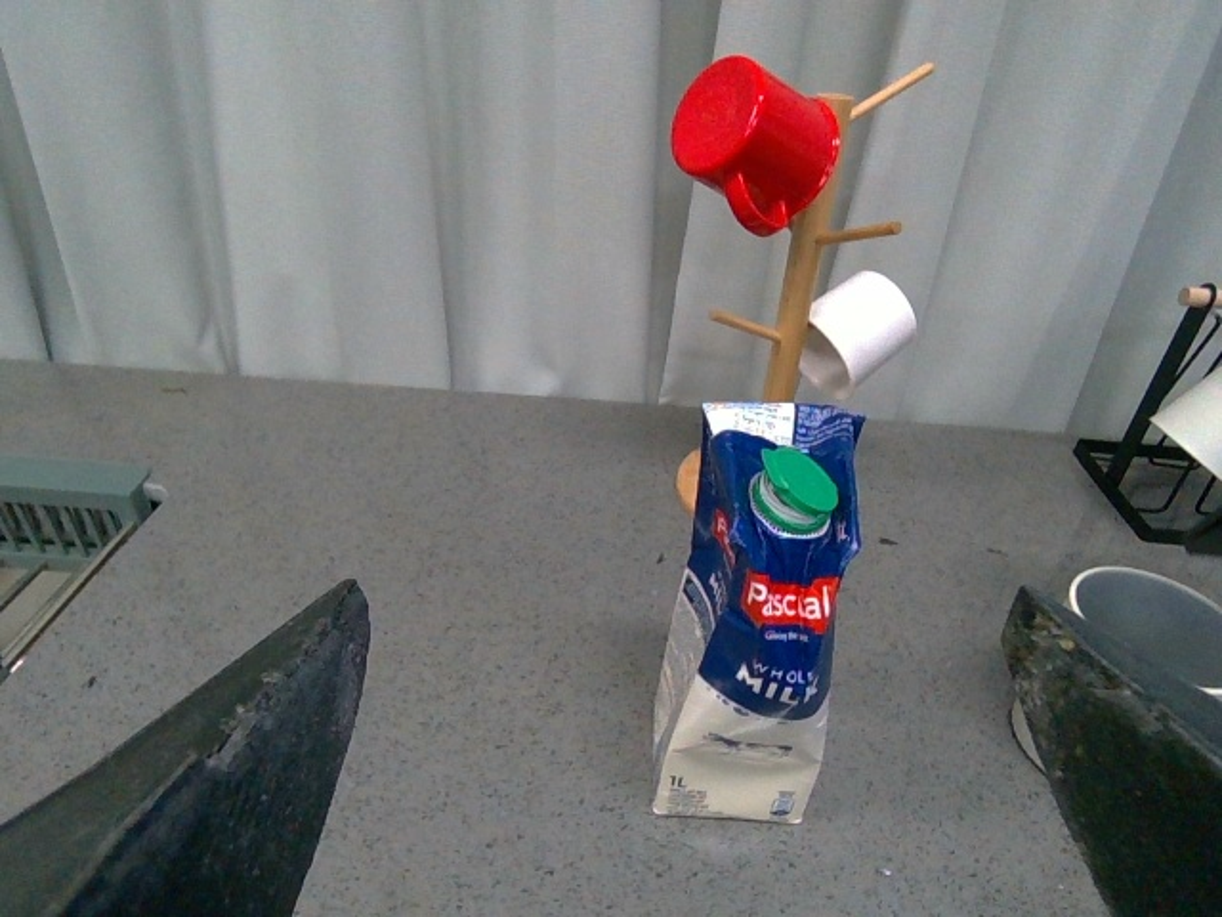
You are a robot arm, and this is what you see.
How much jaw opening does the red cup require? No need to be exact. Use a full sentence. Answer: The physical width of the red cup comes out to 0.09 m.
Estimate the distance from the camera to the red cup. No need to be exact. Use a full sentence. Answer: From where the picture was taken, the red cup is about 0.39 m away.
